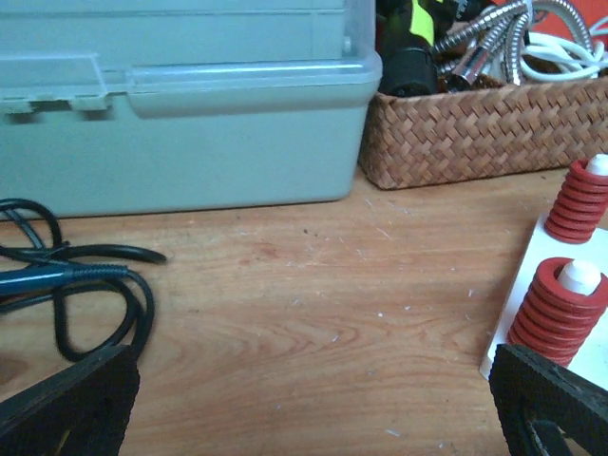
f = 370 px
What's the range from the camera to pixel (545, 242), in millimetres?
257mm
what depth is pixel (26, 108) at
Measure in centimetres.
23.2cm
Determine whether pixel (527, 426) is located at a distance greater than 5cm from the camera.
yes
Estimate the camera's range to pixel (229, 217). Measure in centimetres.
31.2cm
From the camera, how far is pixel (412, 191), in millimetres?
340mm
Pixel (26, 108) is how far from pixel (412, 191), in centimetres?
29.8cm
